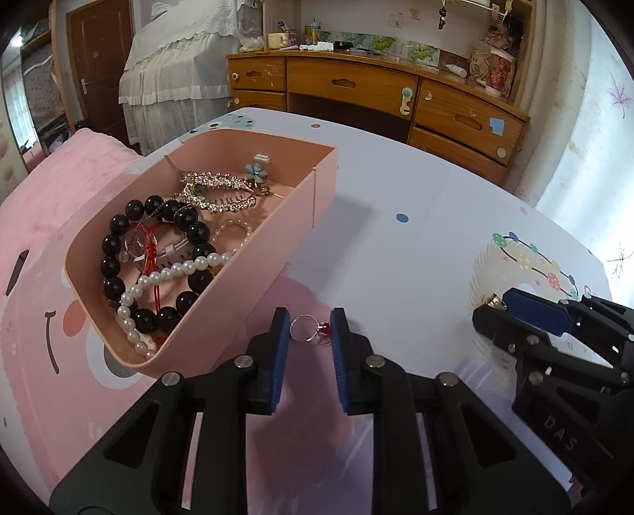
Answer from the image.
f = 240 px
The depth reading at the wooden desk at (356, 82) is 66 cm.
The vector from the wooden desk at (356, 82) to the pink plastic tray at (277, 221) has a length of 77 cm.
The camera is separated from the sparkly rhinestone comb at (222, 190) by 21 cm.
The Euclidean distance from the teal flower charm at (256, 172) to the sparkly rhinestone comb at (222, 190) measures 4 cm.
